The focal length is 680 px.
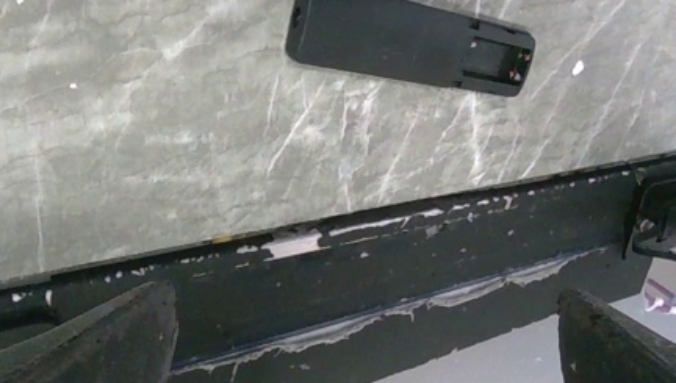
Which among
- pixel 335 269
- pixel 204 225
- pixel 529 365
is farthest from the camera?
pixel 529 365

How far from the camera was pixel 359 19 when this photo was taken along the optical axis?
0.316m

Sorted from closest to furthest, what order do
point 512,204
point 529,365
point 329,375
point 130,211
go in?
point 130,211 < point 329,375 < point 512,204 < point 529,365

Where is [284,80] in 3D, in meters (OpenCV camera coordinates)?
(-0.024, -0.052, 0.321)

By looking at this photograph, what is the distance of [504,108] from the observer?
40.2 centimetres

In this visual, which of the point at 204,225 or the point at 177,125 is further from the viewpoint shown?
the point at 204,225

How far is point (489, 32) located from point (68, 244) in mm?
234

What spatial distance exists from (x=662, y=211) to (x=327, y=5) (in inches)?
13.99

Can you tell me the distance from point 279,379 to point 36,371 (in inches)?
11.98

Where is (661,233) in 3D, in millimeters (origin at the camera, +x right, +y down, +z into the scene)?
(261, 34, 525)

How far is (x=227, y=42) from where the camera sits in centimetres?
30.0

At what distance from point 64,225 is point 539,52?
0.274 m

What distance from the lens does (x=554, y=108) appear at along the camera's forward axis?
1.393 ft

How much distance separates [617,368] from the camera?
10.6 cm

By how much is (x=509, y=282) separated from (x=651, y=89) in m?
0.171

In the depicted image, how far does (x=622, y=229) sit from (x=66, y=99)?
417 millimetres

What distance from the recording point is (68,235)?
0.299 m

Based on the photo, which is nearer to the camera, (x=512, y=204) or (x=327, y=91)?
(x=327, y=91)

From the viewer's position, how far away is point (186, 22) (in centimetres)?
28.8

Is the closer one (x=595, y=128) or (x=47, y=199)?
(x=47, y=199)

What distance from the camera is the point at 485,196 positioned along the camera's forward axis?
0.426 meters

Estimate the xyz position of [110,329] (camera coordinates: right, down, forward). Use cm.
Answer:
(-3.9, 2.4, 11.8)

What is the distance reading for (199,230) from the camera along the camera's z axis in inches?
13.03
